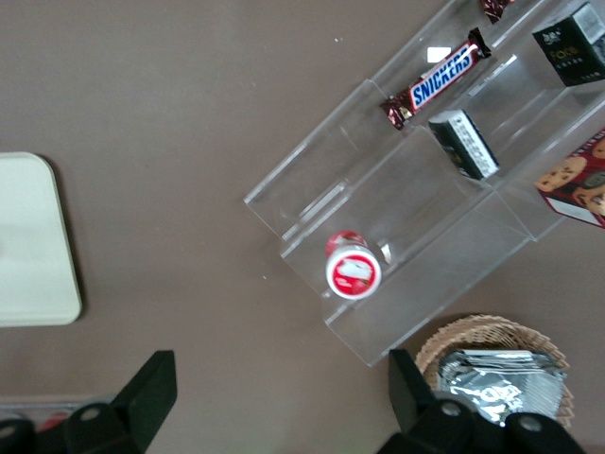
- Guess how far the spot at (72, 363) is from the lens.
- About 599 mm
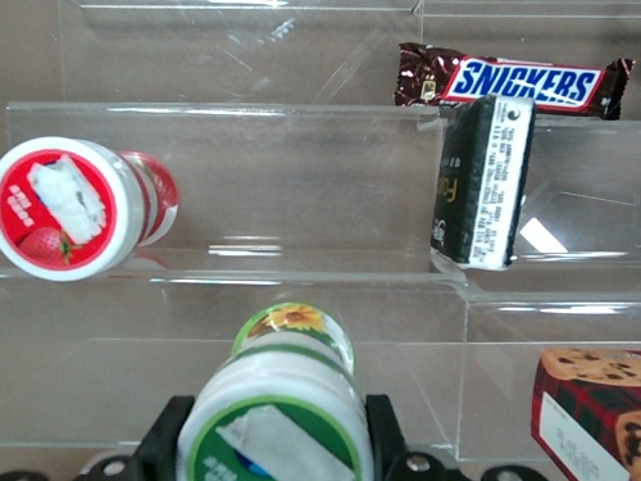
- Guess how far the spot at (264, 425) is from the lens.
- About 126 mm
